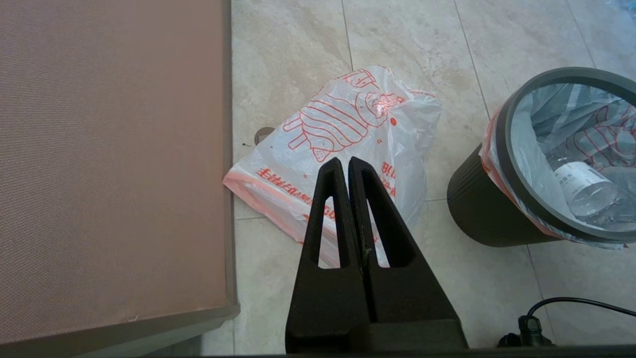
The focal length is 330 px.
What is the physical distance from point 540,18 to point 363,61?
58.2cm

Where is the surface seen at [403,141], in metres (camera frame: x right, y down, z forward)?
(0.169, -0.076, 0.658)

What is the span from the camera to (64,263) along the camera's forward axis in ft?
0.970

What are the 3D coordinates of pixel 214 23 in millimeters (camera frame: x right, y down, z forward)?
(-249, -375, 800)

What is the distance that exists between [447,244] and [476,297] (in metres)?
0.120

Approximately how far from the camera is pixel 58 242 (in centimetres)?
29.4

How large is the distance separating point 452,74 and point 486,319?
0.628 meters

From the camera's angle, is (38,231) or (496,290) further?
(496,290)

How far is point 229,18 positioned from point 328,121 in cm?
51.0

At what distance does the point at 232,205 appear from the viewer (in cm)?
73.5

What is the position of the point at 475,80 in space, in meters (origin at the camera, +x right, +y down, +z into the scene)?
(0.435, -0.272, 0.910)

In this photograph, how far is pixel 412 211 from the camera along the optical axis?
70.3 centimetres

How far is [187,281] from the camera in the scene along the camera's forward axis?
0.495m

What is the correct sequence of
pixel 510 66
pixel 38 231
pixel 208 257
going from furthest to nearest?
pixel 510 66
pixel 208 257
pixel 38 231

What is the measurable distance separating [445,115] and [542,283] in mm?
446

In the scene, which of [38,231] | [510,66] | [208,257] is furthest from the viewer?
[510,66]

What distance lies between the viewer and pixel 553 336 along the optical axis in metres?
0.641

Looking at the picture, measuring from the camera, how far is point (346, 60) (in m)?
0.930

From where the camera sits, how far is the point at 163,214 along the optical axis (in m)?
0.453

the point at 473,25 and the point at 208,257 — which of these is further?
the point at 473,25

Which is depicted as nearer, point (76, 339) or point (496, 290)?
point (76, 339)

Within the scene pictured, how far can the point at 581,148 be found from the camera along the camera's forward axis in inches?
21.21

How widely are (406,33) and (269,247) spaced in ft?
2.391
